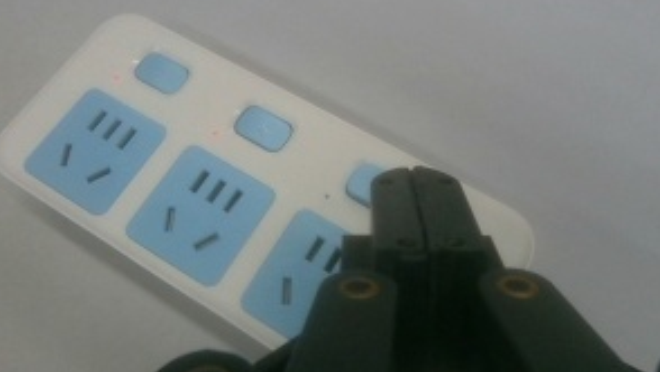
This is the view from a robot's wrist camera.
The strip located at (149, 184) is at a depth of 155 mm.
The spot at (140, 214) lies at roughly 152 mm from the camera.
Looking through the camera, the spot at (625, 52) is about 191 mm away.
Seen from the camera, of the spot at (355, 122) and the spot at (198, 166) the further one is the spot at (355, 122).
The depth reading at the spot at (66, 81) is 171 mm.
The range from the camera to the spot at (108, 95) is 168 mm.
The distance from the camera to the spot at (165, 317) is 171 mm.
